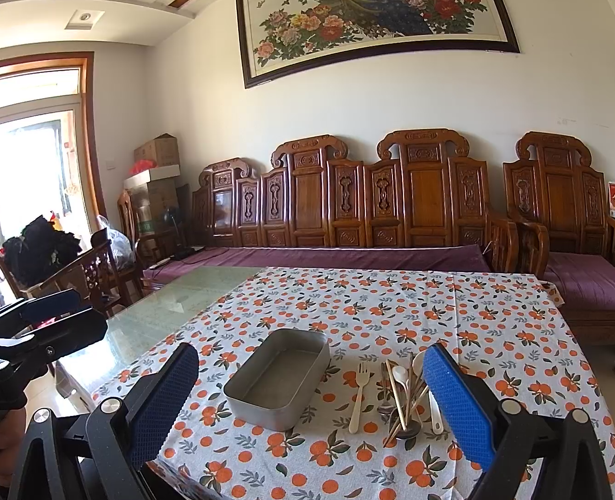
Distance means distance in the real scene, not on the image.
Tell me how far it is between the spot at pixel (220, 229) and the spot at pixel (128, 285). Round it. 0.8 meters
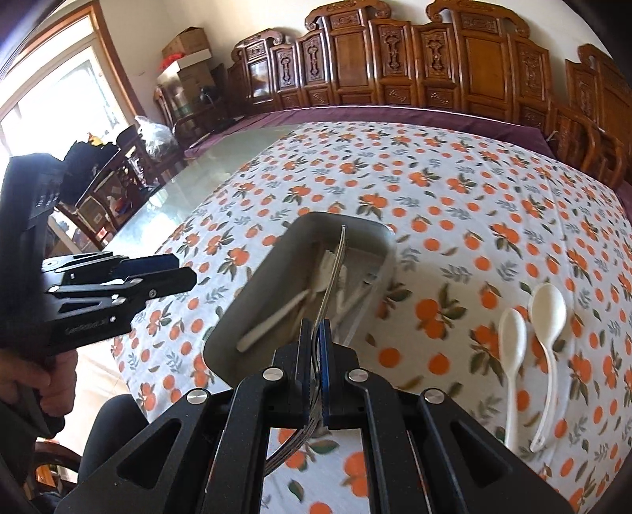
Tell me how far it is between the spot at pixel (290, 473) and the spot at pixel (161, 128). Round it. 2.1 meters
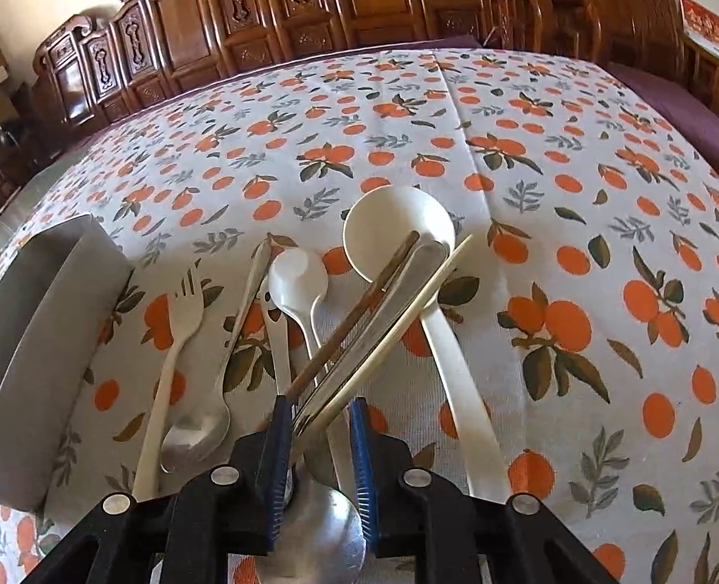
Tell me how far it is between the spot at pixel (585, 156) and the spot at pixel (215, 30). Round it. 1.3 meters
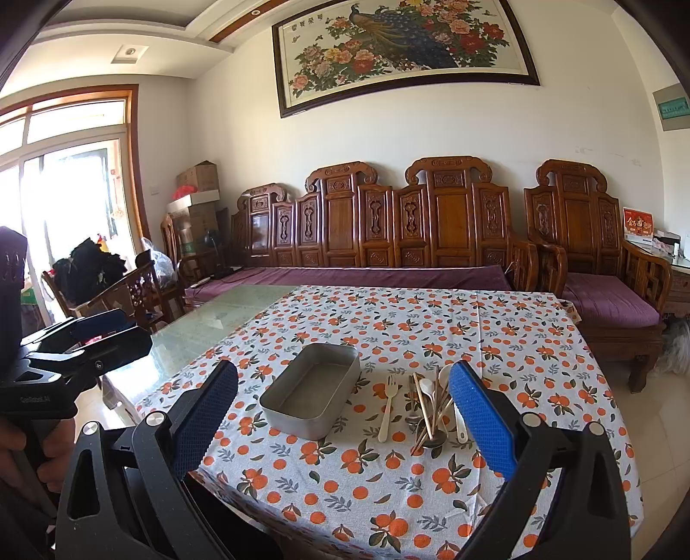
Tell me how far it is between the spot at pixel (277, 473) and the spot at pixel (522, 359). Round it. 0.5 meters
